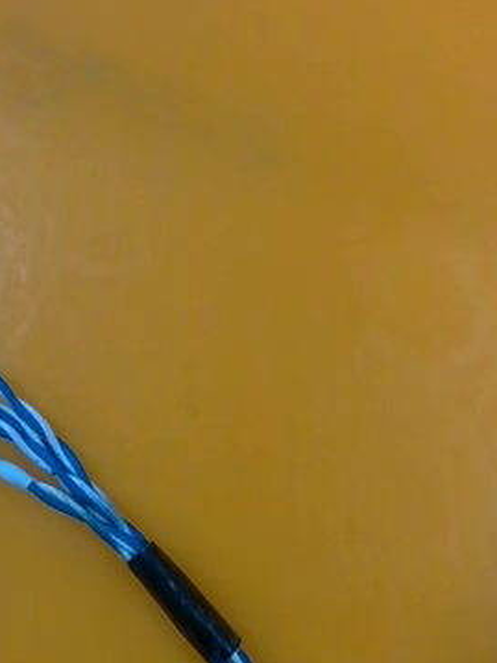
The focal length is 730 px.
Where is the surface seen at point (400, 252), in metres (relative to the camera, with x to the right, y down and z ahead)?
(0.024, -0.012, 0.116)

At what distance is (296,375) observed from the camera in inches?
4.40

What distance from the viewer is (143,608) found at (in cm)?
10.4

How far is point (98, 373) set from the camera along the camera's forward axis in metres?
0.11

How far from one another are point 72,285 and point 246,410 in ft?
0.11

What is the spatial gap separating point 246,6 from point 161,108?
0.073 feet

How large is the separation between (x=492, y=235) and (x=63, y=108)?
0.07 m

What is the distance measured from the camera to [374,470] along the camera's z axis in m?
0.11

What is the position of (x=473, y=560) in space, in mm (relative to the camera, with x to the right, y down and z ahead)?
(34, 35, 107)

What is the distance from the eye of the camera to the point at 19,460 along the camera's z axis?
0.11 m

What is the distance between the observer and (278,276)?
115 mm

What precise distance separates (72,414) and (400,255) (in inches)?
2.21

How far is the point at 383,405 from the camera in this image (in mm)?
111

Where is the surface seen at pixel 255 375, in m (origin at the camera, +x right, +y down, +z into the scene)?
(0.001, 0.007, 0.111)

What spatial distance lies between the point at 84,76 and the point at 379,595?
3.64 inches

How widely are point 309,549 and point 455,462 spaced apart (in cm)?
2.6

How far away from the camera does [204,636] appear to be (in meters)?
0.10

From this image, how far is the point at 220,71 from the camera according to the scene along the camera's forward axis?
12.1cm
